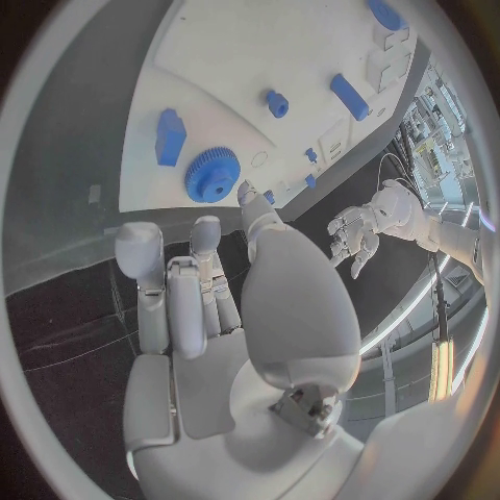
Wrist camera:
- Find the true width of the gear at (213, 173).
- 4.6 cm, roughly.
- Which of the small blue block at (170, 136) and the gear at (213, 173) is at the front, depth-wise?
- The small blue block is closer to the camera.
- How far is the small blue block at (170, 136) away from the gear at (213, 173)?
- The distance is about 6.1 cm.
